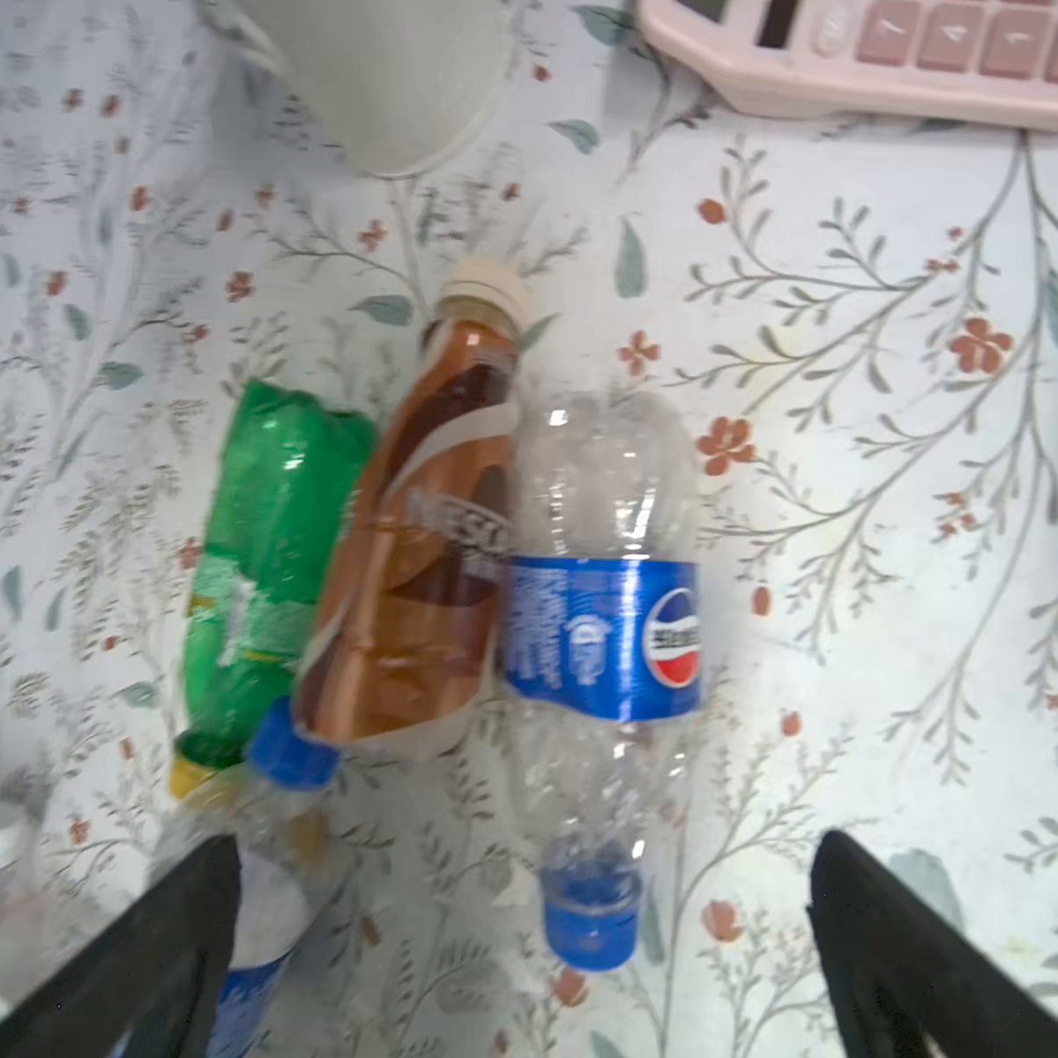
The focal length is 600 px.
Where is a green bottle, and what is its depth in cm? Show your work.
Pixel: (294, 453)
Endpoints: (199, 738), (315, 399)
Apparent size = sqrt((315 - 199)^2 + (738 - 399)^2) = 358 px
Real size ≈ 13.2 cm
Depth = focal length * real size / apparent size = 600 * 13.2 / 358 = 22.1 cm
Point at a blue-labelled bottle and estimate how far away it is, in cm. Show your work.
Pixel: (600, 648)
Endpoints: (508, 683), (698, 680)
Apparent size = sqrt((698 - 508)^2 + (683 - 680)^2) = 190 px
Real size ≈ 5.7 cm
Depth = focal length * real size / apparent size = 600 * 5.7 / 190 = 18.0 cm
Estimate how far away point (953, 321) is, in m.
0.185
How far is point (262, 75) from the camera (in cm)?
31.3
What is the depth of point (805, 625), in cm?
18.9
